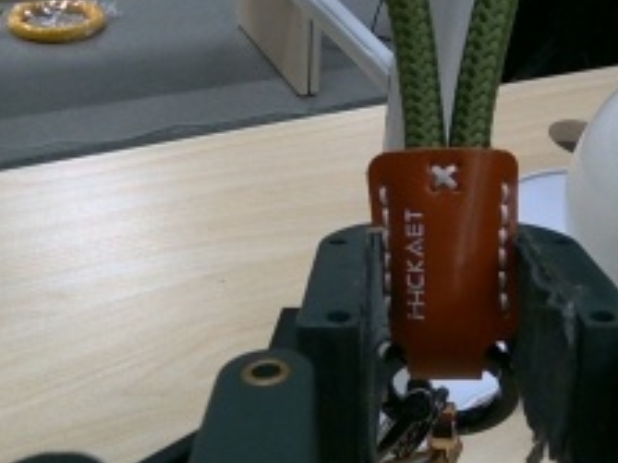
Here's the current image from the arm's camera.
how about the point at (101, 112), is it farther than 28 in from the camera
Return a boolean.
True
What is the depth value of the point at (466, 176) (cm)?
Looks like 9.4 cm.
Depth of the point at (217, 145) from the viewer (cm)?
That's 36.0 cm.
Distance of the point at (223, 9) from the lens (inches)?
80.3 in, roughly.
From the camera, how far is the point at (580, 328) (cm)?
The point at (580, 328) sits about 7.1 cm away.
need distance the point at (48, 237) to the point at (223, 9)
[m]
Approximately 1.897 m.
